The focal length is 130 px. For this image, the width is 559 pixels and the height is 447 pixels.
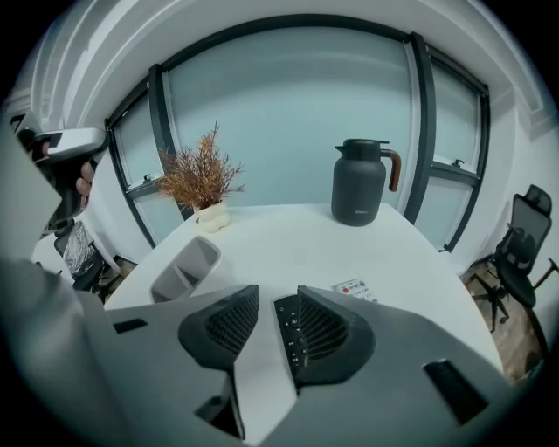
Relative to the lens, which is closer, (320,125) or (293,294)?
(293,294)

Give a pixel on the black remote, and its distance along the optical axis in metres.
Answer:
(291, 335), 0.129 metres

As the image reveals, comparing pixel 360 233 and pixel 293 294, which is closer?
pixel 293 294

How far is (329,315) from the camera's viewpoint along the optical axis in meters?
0.067

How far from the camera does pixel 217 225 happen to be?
0.366m

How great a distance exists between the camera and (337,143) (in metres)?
0.635

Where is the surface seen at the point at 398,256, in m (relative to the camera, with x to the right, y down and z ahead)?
(0.256, 0.072, 0.219)

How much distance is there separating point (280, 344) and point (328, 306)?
0.121m

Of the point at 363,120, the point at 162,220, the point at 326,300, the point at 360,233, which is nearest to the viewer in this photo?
the point at 326,300

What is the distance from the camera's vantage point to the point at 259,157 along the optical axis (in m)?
0.737

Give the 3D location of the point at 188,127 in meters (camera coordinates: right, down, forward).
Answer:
(-0.601, -0.633, 0.666)

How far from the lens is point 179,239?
35.7cm

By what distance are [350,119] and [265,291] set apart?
863 millimetres

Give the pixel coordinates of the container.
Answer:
(185, 269)

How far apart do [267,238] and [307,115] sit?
687 mm

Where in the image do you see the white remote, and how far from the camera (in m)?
(354, 288), 0.171 m

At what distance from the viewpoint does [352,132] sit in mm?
588

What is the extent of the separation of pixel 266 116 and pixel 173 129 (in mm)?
681

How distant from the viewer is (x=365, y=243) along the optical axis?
269mm

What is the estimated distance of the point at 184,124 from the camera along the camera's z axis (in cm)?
65.3
